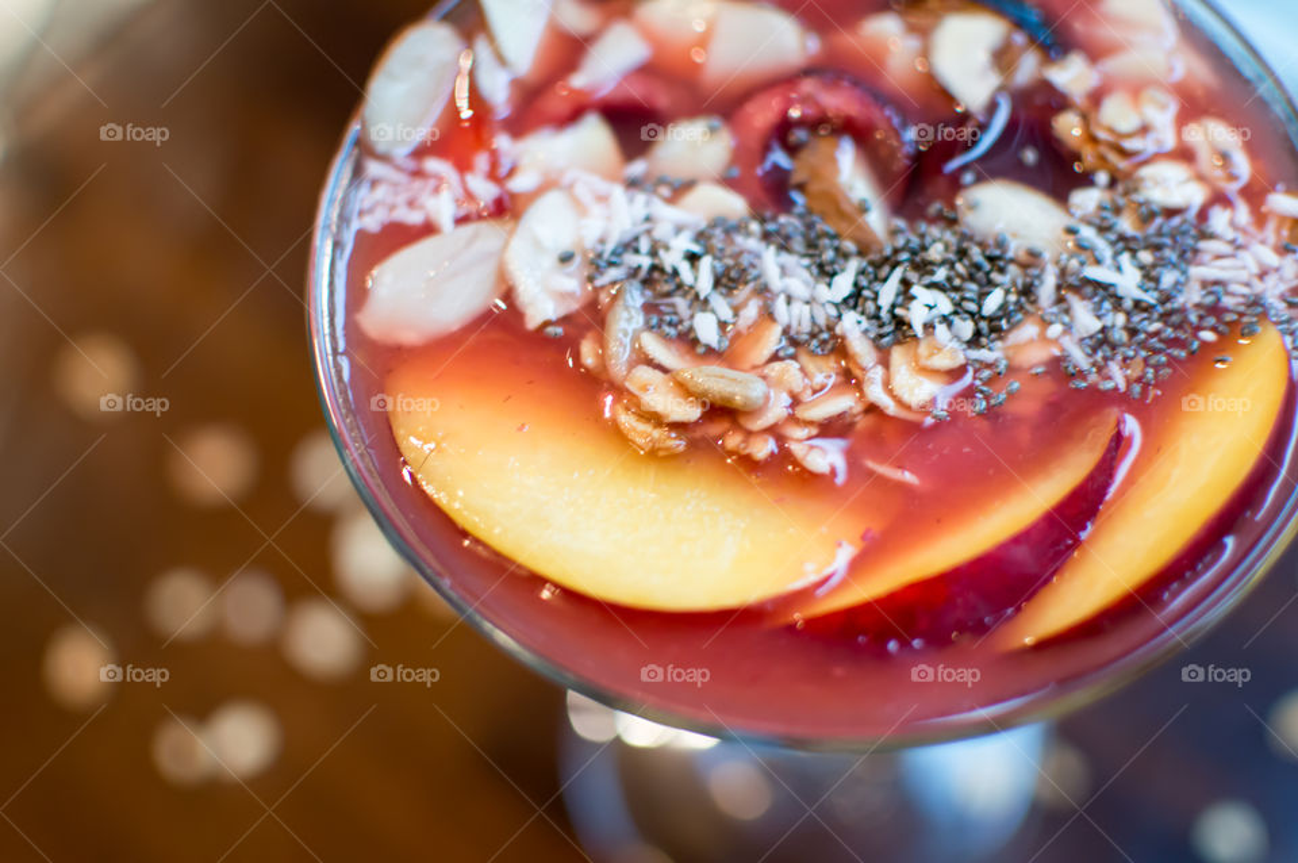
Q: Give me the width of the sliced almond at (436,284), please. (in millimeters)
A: 12 mm.
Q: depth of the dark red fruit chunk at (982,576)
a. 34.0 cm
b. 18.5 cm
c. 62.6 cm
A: b
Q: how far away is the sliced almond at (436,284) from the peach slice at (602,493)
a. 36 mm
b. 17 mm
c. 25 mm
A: a
